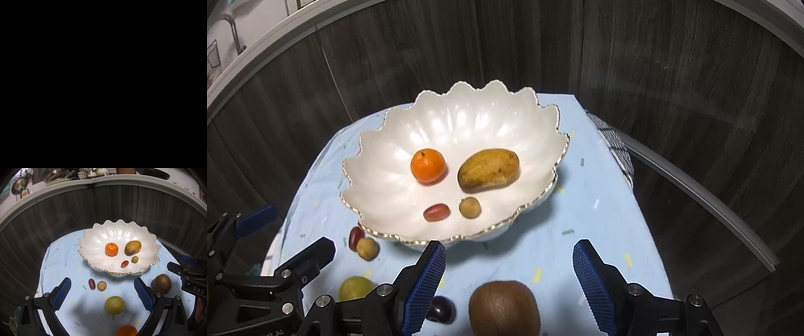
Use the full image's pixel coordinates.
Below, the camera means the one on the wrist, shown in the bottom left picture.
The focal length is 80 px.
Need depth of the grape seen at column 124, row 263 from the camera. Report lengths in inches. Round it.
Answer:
9 in
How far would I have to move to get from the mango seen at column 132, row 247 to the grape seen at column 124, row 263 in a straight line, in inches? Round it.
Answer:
3 in
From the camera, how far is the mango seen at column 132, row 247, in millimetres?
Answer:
260 mm
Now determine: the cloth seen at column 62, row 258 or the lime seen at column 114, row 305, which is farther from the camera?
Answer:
the cloth
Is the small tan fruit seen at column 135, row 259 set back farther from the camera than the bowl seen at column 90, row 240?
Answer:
no
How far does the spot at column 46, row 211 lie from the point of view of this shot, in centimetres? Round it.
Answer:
33 cm
